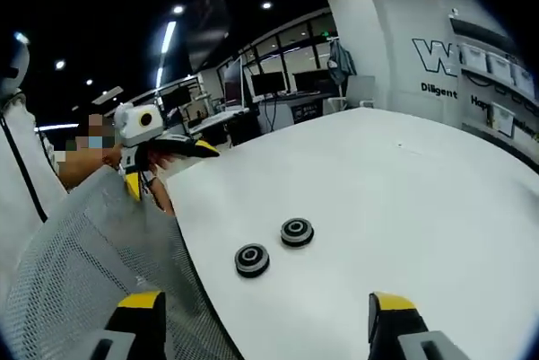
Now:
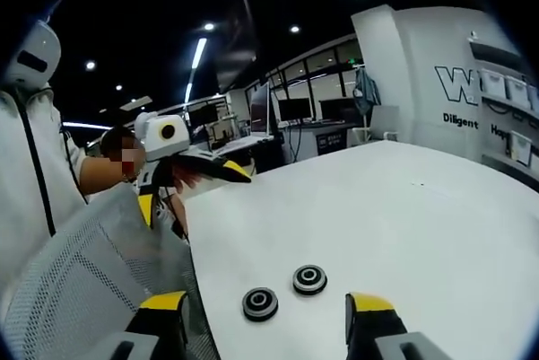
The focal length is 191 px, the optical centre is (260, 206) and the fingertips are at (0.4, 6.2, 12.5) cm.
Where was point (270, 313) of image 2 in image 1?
[262, 267]
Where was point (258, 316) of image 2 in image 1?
[251, 271]
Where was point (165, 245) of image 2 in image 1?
[151, 218]
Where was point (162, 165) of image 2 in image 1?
[141, 150]
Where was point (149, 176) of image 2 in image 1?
[131, 159]
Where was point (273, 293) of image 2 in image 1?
[263, 247]
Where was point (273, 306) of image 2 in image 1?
[265, 260]
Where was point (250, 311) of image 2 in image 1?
[243, 267]
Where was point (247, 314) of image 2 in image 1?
[240, 270]
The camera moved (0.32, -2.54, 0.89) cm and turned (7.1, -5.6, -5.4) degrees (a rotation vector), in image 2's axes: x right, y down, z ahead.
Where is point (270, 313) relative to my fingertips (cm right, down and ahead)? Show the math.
Match in image 1: (262, 267)
Lens distortion: too large to triangulate
Depth ≈ 19.2 cm
Right of the camera ≈ 1.1 cm
Down from the camera ≈ 12.2 cm
From the fingertips = (right, down, depth) - fingertips = (1.1, 12.2, 19.2) - (0.4, 6.2, 12.5) = (0.7, 6.0, 6.7) cm
Between the fingers? no
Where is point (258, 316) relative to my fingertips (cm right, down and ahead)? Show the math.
Match in image 1: (251, 271)
Lens distortion: too large to triangulate
Depth ≈ 18.9 cm
Right of the camera ≈ -0.2 cm
Down from the camera ≈ 12.4 cm
From the fingertips = (right, down, depth) - fingertips = (-0.2, 12.4, 18.9) - (0.4, 6.2, 12.5) = (-0.6, 6.2, 6.4) cm
Between the fingers? no
